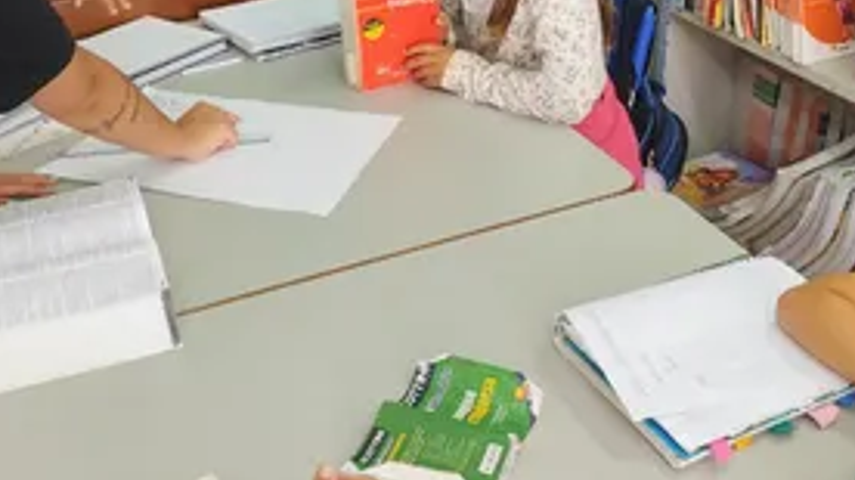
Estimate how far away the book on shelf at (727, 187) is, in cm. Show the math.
Edges: (670, 188), (773, 174)
Real size ≈ 22.1 cm
Size in the image = √((773 − 670)² + (188 − 174)²) = 104 px
Focal length ≈ 1250 px
Distance = focal length × real size / size in the image = 1250 × 22.1 / 104 = 265.6 cm
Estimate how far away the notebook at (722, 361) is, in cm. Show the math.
Edges: (578, 367), (803, 275)
Real size ≈ 21.1 cm
Size in the image = √((803 − 578)² + (367 − 275)²) = 243 px
Distance = focal length × real size / size in the image = 1250 × 21.1 / 243 = 108.5 cm
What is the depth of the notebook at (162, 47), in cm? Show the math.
Edges: (79, 43), (228, 49)
Real size ≈ 21.9 cm
Size in the image = √((228 − 79)² + (49 − 43)²) = 149 px
Distance = focal length × real size / size in the image = 1250 × 21.9 / 149 = 183.7 cm
